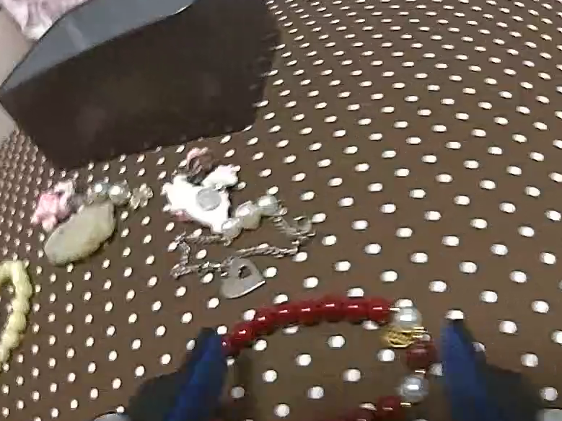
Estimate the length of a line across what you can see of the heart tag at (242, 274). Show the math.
Physical size: about 1.6 cm
Opposite edges: (220, 290), (256, 266)
Size in pixels = sqrt((256 - 220)^2 + (290 - 266)^2) = 43 px
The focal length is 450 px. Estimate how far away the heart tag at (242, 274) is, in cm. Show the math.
Distance = focal length * physical size / size in pixels = 450 * 1.6 / 43 = 16.7 cm
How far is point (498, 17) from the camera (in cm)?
21.1
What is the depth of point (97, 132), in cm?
22.1
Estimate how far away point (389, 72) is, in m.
0.205
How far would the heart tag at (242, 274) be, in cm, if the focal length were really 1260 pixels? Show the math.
Distance = focal length * physical size / size in pixels = 1260 * 1.6 / 43 = 46.9 cm
